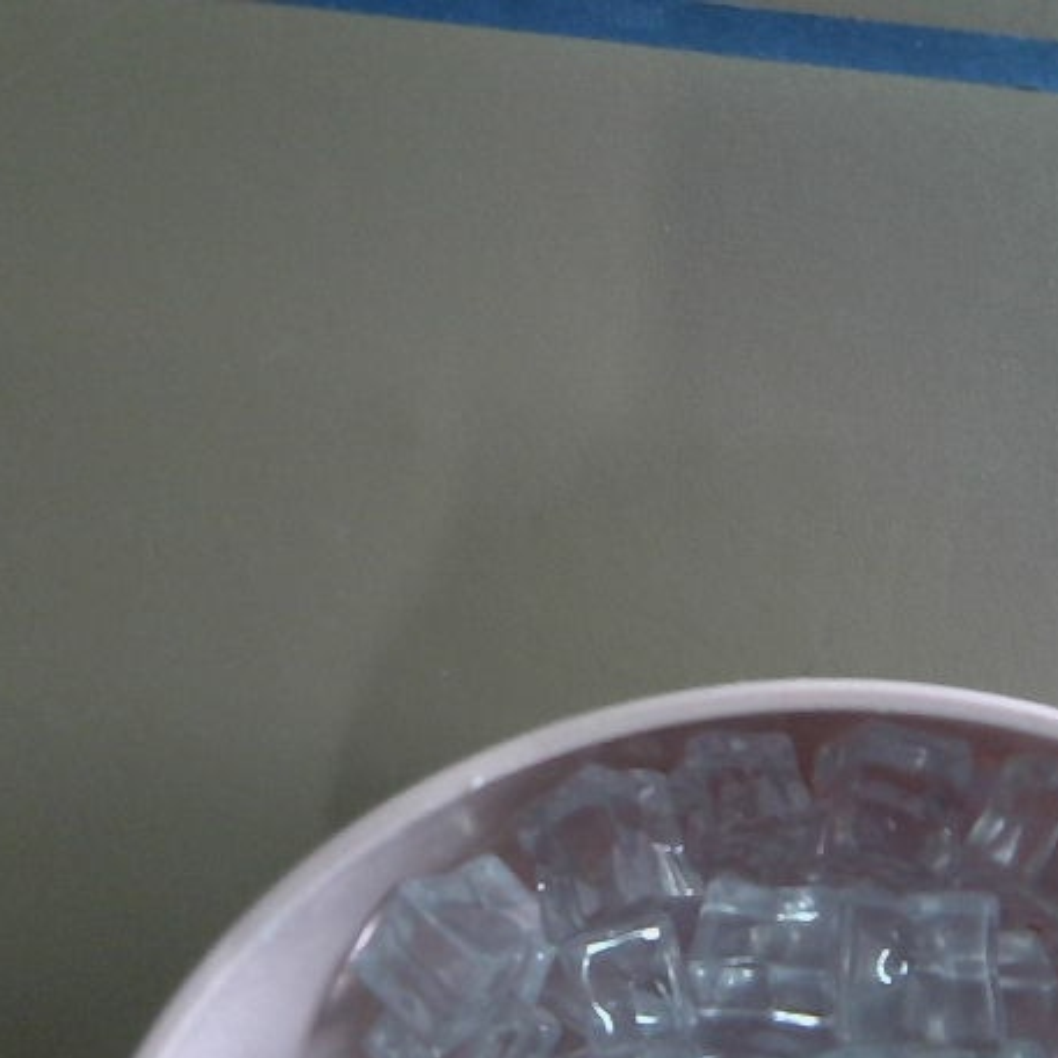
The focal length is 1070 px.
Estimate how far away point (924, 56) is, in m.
0.218
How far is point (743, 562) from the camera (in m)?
0.225
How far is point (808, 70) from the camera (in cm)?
22.0
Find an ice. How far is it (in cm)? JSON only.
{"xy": [604, 841], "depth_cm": 17.8}
